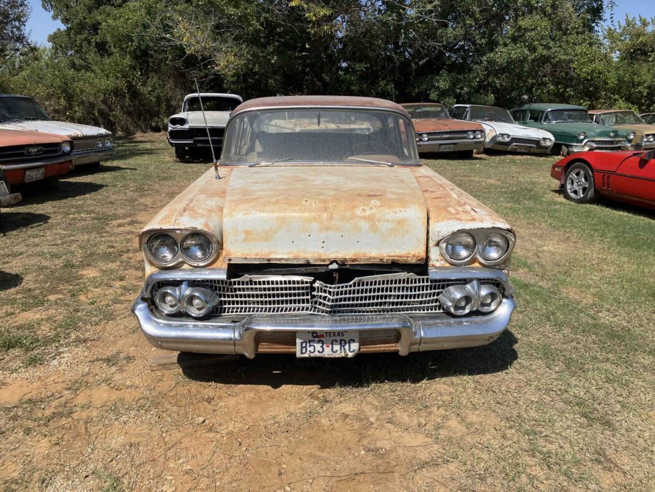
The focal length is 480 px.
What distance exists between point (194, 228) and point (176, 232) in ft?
0.40

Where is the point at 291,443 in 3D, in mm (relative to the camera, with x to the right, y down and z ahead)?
(-185, 1018, 2479)

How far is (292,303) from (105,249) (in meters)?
3.57

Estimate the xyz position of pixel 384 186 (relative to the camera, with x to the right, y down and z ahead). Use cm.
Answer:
(36, -38, 303)

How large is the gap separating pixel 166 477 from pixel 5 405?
1203 millimetres

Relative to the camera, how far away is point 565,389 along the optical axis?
116 inches

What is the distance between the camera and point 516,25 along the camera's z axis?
60.4 ft

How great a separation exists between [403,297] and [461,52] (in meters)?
19.0

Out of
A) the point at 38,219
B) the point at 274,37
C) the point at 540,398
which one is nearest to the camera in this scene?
the point at 540,398

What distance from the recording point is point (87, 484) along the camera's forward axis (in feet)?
7.22

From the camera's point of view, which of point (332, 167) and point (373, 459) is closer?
point (373, 459)

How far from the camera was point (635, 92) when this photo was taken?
1822 cm

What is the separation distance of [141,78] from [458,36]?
1220 centimetres

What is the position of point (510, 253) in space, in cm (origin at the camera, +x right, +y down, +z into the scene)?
(106, 4, 277)

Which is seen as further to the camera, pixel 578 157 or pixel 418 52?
pixel 418 52

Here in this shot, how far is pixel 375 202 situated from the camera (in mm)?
2703

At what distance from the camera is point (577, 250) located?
5.55 m

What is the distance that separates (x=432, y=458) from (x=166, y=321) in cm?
157

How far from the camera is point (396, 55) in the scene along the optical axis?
63.6 ft

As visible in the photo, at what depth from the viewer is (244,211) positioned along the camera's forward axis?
2.65m

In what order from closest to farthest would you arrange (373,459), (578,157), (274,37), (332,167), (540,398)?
(373,459), (540,398), (332,167), (578,157), (274,37)

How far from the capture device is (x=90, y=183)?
9039 millimetres

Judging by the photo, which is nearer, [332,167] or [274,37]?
[332,167]
